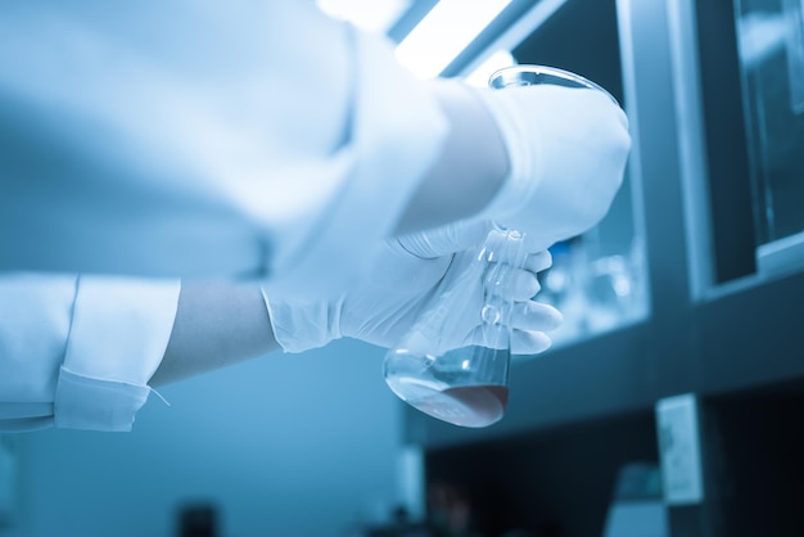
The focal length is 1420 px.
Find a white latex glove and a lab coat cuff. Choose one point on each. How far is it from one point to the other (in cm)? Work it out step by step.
White latex glove: at (410, 294), depth ≈ 99.5 cm
Lab coat cuff: at (113, 351), depth ≈ 96.8 cm
Difference across the image ≈ 20.5 cm
Depth difference = 99.5 − 96.8 = 2.7 cm
Total distance = √(difference across the image² + depth difference²) = √(20.5² + 2.7²) = 20.7 cm
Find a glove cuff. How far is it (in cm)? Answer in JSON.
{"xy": [515, 152], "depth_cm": 78.9}
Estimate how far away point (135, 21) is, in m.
0.74
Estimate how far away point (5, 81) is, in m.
0.73
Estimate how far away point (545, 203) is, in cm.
80.3
